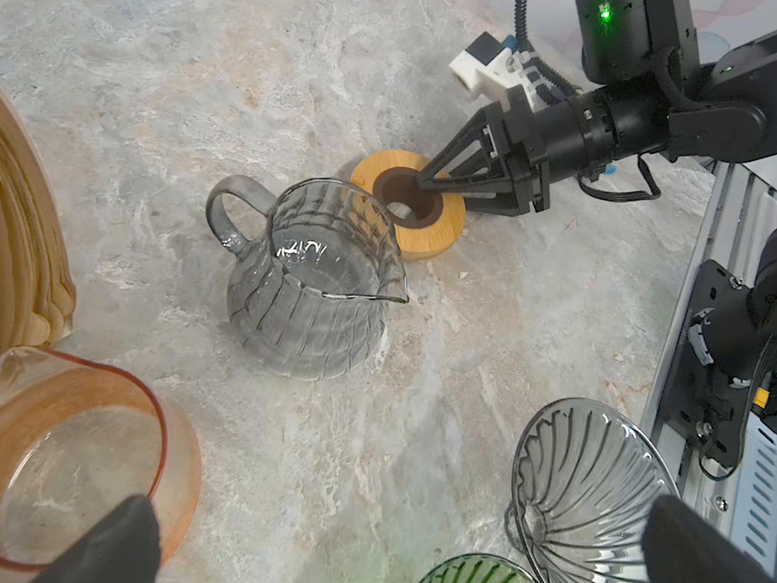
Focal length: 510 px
- Hand placement for shoving the orange pitcher at (71, 455) toward the gripper: right or left side of it, from the camera's view?
- Left.
- If a wipe transition reveals the image starting from the left edge, is the gripper revealed after or before the orange pitcher at (71, 455)?
- After.
